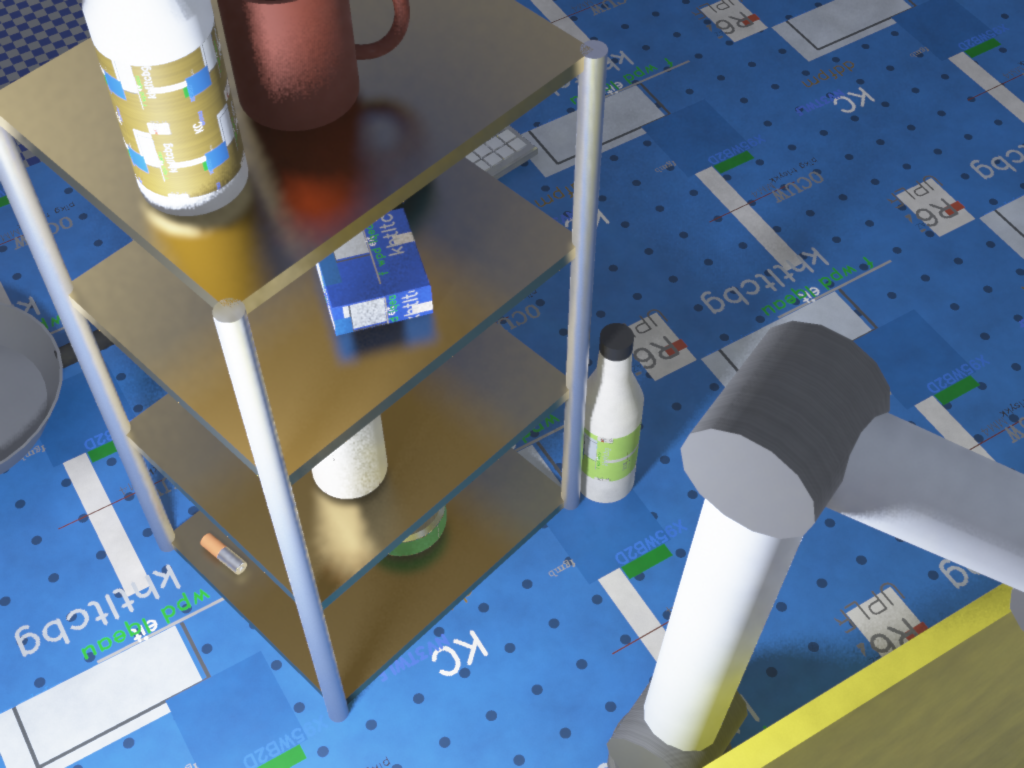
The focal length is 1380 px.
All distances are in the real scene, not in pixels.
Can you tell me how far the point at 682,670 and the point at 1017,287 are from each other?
0.774 metres

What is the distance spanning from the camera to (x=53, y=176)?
1650 millimetres

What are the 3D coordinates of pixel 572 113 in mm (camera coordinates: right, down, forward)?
(75, -334, 1707)

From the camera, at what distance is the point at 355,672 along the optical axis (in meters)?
1.259

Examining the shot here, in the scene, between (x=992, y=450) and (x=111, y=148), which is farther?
(x=992, y=450)

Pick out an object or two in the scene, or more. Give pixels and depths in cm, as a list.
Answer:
- box [376, 277]: 100.3 cm
- battery [223, 553]: 131.6 cm

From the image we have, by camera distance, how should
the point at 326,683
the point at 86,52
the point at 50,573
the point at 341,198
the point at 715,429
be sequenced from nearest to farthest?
the point at 715,429 → the point at 341,198 → the point at 86,52 → the point at 326,683 → the point at 50,573

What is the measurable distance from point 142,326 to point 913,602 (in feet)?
2.485

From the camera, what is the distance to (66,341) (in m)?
1.502

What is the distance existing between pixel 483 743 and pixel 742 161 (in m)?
0.784

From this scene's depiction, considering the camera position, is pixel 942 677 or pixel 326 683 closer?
pixel 942 677

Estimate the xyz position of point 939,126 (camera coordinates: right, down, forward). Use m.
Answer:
(0.522, -0.315, 1.689)

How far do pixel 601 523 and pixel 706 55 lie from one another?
0.707m

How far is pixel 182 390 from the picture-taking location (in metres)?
0.984

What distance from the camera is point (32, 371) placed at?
1474 millimetres

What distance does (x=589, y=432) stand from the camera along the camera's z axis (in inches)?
50.80

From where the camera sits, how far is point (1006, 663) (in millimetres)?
1119

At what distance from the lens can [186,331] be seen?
101.5 cm
